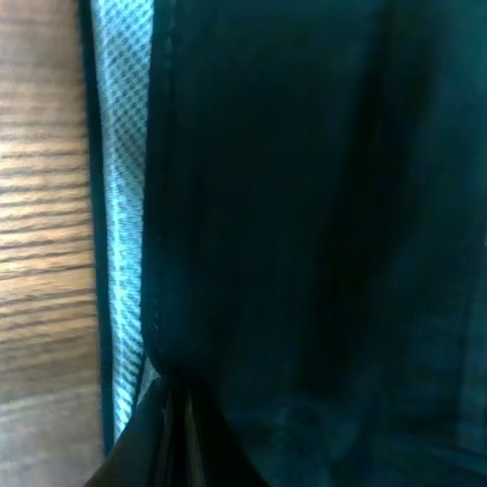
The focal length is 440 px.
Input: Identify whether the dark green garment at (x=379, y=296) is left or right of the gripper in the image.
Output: right
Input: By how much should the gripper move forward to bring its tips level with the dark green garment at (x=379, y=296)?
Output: 32 millimeters
